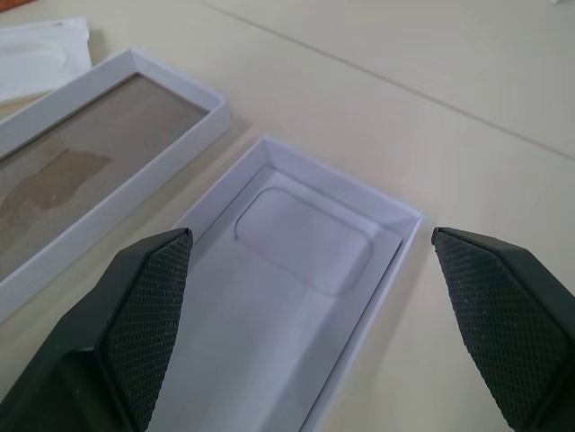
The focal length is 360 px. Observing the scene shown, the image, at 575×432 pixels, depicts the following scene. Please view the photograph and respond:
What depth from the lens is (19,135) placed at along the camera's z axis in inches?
8.63

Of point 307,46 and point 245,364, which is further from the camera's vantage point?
point 307,46

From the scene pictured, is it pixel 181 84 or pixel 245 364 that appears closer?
pixel 245 364

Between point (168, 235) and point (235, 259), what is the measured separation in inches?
3.70

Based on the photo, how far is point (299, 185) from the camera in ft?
0.687

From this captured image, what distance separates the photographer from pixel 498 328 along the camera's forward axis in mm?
72

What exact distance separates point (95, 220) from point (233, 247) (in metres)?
0.071

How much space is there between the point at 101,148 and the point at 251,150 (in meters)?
0.101

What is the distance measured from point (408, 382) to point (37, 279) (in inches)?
7.06

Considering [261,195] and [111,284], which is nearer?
[111,284]

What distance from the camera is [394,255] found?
0.605ft

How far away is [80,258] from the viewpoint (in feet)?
0.608

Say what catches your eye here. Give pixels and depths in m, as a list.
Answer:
- box [100, 153]: 0.223 m

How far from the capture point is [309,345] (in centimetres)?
16.2

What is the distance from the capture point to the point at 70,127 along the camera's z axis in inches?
9.20

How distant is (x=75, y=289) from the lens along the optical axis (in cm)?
17.5

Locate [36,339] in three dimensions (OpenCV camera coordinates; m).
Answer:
(-0.113, 0.057, 0.161)

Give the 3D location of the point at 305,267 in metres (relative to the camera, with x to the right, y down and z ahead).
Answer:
(0.012, 0.027, 0.182)
